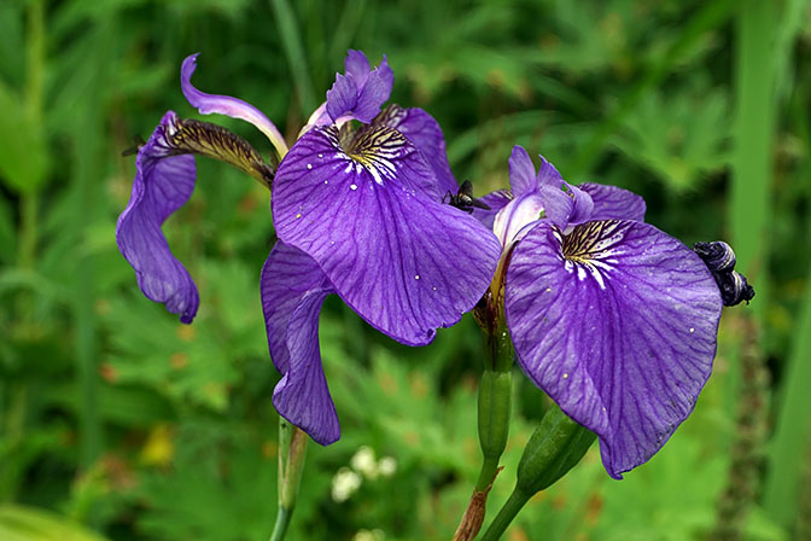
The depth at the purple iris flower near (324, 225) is 264 millimeters.
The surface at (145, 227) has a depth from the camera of 310 millimeters.
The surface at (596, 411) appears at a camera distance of 252 millimeters.
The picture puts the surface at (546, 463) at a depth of 277 millimeters.
